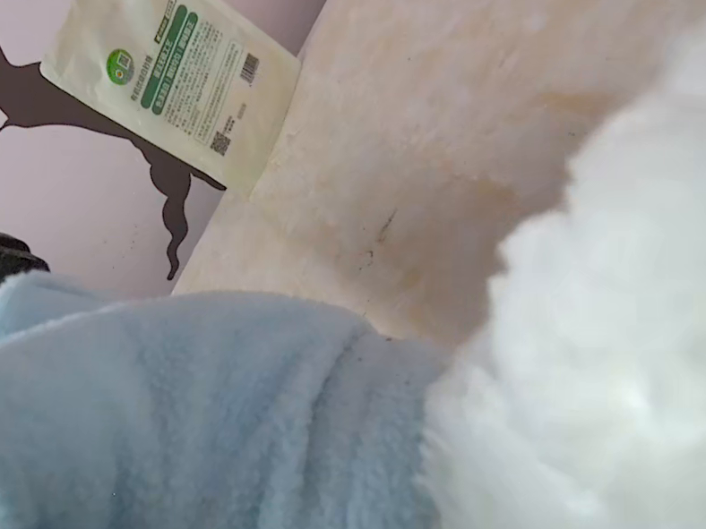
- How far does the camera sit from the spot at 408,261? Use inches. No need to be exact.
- The depth is 15 in.
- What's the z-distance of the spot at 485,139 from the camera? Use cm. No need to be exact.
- It's about 37 cm away.
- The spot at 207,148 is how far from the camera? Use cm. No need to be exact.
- I'd say 55 cm.
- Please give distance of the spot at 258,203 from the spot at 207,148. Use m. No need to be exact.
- About 0.07 m, straight-line.
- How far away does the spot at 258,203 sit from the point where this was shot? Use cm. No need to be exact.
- Maybe 57 cm.
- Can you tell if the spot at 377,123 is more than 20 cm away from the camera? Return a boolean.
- True
